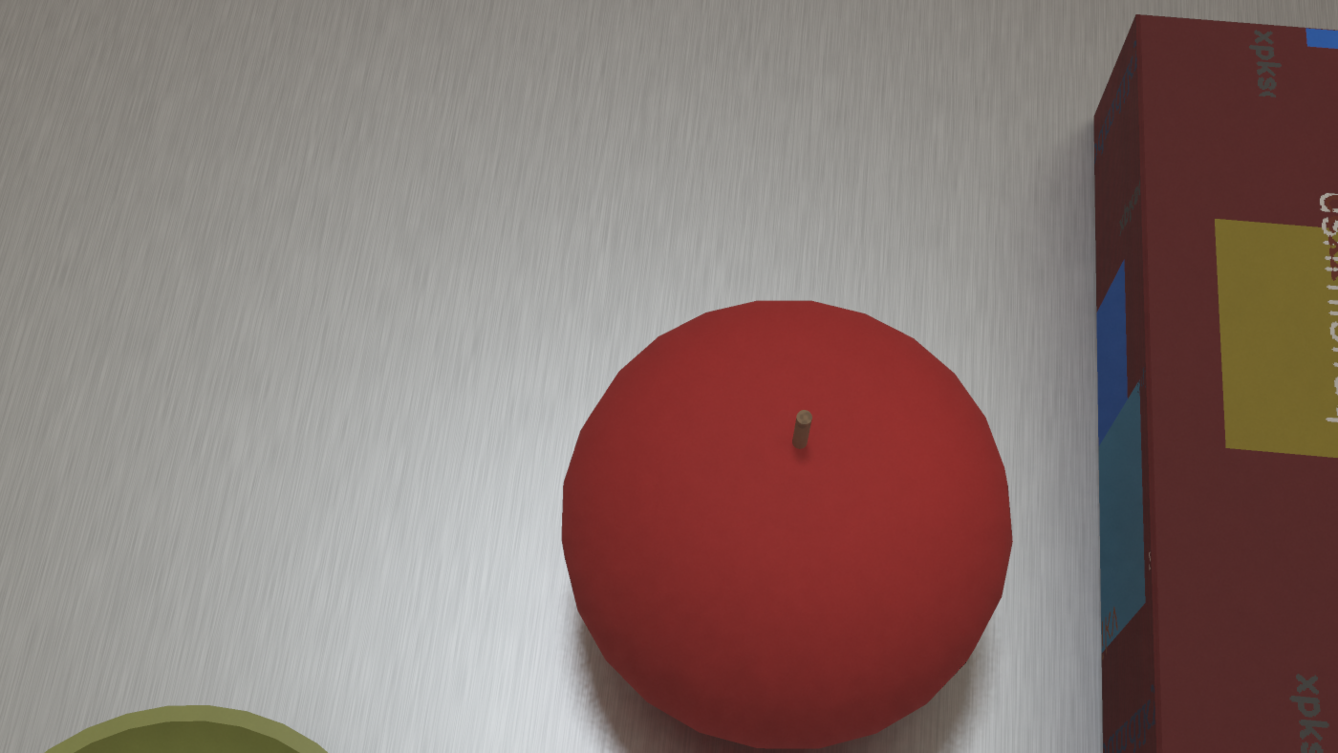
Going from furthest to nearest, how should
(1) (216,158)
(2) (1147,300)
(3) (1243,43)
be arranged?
(1) (216,158) → (3) (1243,43) → (2) (1147,300)

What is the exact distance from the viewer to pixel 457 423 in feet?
1.186

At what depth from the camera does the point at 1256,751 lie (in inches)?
11.47

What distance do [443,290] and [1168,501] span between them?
0.533ft

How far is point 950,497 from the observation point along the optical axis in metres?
0.281

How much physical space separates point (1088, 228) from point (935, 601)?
0.135m

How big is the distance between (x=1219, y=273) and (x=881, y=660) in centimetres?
11.3

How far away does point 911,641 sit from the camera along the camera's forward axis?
0.917 ft

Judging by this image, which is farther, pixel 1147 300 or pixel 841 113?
pixel 841 113

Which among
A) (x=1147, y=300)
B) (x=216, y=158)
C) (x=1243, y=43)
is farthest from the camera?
(x=216, y=158)

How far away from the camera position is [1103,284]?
0.368 m

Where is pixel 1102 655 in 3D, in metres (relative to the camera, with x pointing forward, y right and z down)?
(0.339, 0.087, 0.056)

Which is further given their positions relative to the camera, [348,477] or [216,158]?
[216,158]

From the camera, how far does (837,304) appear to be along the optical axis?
374mm

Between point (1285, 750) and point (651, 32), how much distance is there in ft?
0.714

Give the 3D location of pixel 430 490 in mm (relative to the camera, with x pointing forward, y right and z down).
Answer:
(355, -50, 24)

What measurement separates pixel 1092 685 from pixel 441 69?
0.205 meters

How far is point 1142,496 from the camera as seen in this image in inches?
12.50

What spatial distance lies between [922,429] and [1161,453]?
5.9 cm

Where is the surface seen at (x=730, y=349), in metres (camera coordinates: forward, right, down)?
(0.290, 0.011, -0.005)

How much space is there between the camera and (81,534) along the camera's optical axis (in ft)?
1.150

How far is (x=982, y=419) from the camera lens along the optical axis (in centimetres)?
30.1

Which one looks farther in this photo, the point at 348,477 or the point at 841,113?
the point at 841,113
